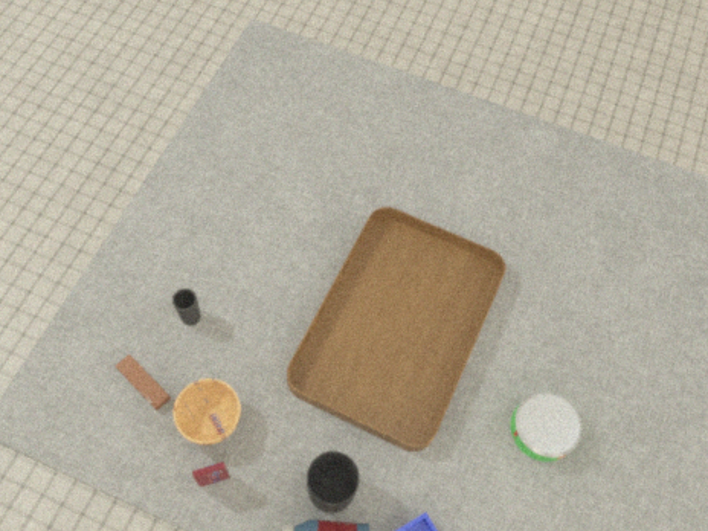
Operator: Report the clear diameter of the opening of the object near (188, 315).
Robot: about 3 cm
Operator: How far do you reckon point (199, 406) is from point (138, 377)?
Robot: about 9 cm
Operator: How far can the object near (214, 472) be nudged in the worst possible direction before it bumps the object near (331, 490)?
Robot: about 10 cm
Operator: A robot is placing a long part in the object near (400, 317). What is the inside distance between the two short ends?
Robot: about 31 cm
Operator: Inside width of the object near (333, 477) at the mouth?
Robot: about 6 cm
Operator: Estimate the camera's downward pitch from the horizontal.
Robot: about 62 deg
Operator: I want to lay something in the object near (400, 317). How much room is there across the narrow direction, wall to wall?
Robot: about 21 cm
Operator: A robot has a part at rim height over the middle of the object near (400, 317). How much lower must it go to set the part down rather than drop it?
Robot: about 3 cm
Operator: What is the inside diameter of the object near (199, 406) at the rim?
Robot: about 8 cm
